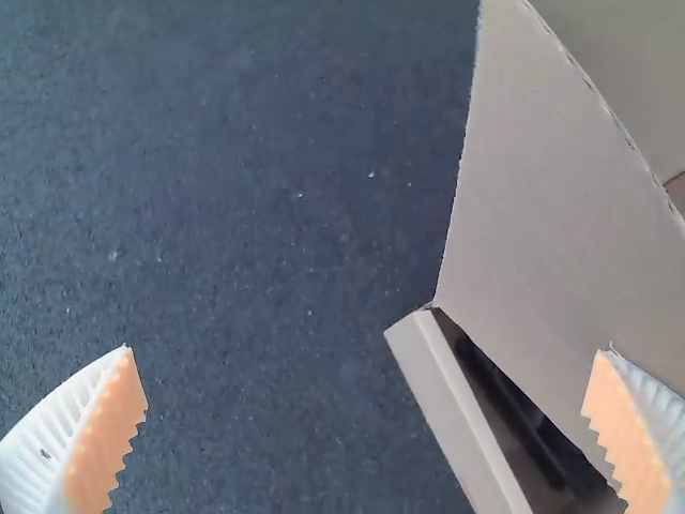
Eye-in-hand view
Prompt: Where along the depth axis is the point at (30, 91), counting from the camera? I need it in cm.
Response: About 26.4 cm

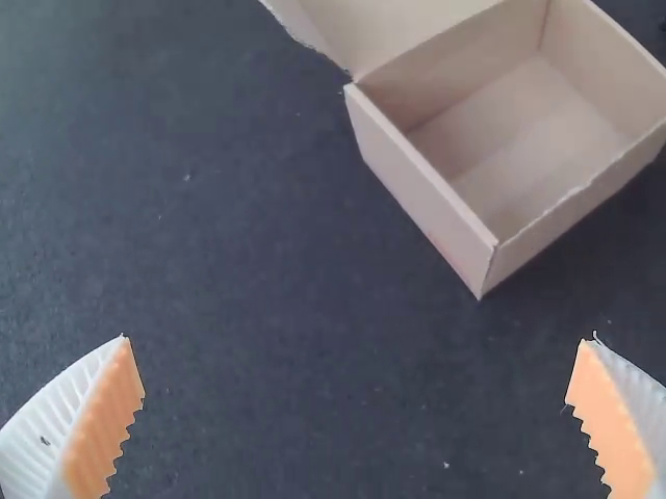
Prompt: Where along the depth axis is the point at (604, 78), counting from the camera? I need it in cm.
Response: About 34.9 cm

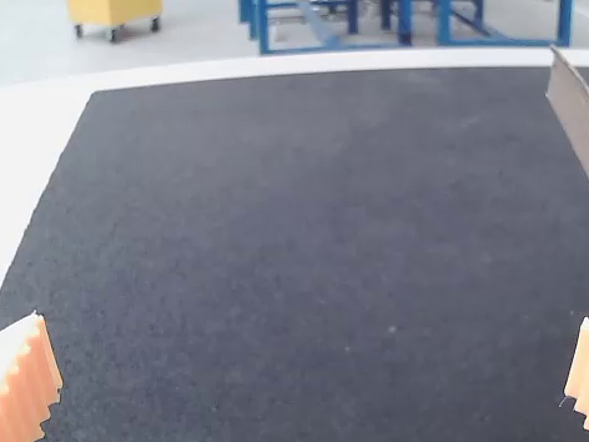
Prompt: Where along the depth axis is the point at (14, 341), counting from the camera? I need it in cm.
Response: About 11.5 cm

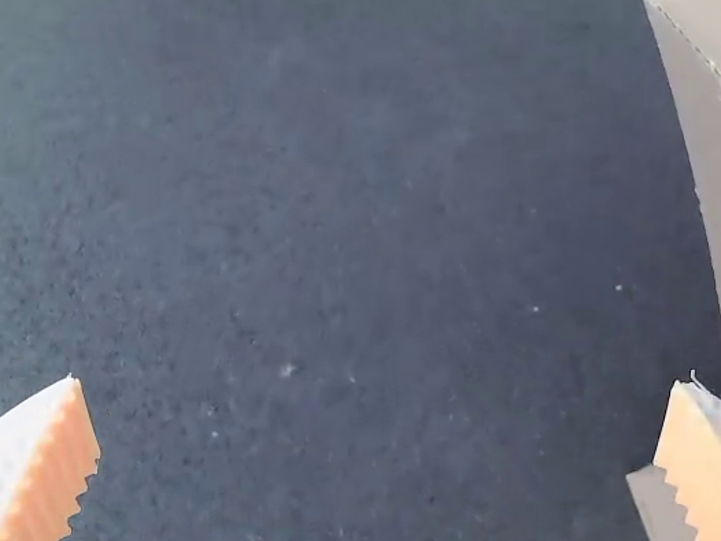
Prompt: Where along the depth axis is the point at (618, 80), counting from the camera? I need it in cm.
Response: About 30.9 cm

